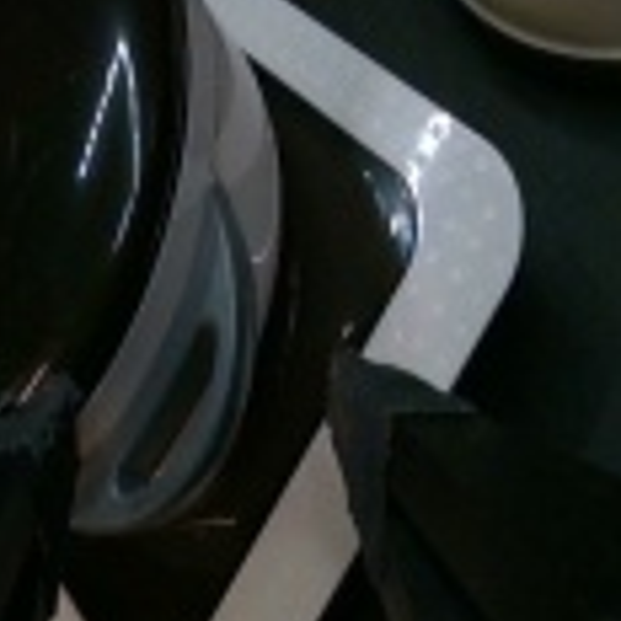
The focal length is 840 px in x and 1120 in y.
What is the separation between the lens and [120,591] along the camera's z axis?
217 millimetres

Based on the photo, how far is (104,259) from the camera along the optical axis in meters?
0.148

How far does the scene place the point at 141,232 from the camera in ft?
0.492

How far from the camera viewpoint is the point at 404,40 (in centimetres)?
25.7

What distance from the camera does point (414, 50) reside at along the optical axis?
0.834 ft

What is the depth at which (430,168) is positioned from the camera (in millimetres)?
206

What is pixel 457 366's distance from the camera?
0.632ft

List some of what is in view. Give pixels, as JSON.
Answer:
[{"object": "pot", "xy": [34, 104]}]

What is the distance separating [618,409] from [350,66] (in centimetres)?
8.9

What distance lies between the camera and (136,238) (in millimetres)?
150

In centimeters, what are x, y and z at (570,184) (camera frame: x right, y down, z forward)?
(6.4, -2.4, 22.5)

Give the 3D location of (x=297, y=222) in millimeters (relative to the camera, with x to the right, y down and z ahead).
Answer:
(-4, -17, 219)
